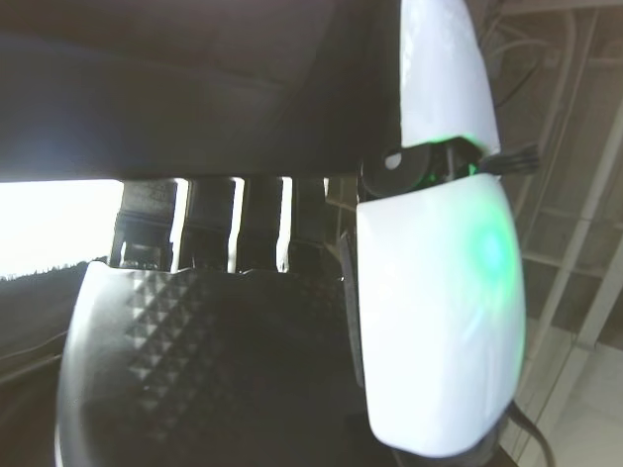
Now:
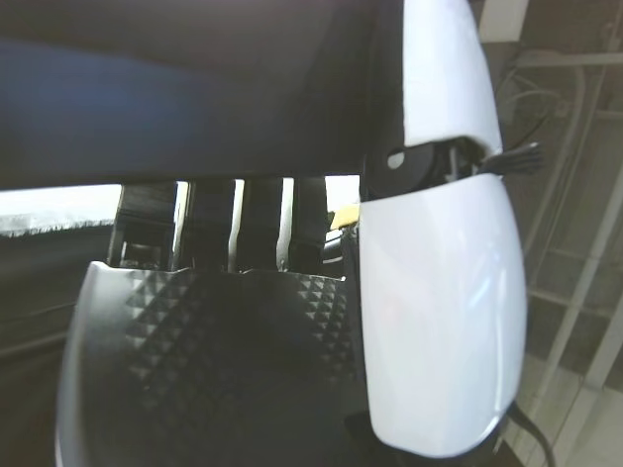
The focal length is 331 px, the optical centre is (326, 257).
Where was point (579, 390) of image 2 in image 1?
[572, 348]
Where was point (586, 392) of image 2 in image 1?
[579, 350]
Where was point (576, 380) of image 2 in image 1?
[569, 339]
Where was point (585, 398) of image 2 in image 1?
[578, 356]
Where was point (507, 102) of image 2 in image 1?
[492, 54]
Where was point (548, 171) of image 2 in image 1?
[538, 128]
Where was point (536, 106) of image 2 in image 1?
[523, 57]
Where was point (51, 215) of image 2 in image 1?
out of view
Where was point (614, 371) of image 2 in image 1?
[606, 329]
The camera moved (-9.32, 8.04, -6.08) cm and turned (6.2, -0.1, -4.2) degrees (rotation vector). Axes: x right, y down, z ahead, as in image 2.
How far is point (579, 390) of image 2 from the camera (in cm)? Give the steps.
In image 1: (572, 348)
Lens distortion: too large to triangulate
Depth by eye ~ 217.8 cm
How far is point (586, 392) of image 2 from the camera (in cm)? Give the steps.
In image 1: (579, 350)
Lens distortion: too large to triangulate
Depth by eye ~ 216.0 cm
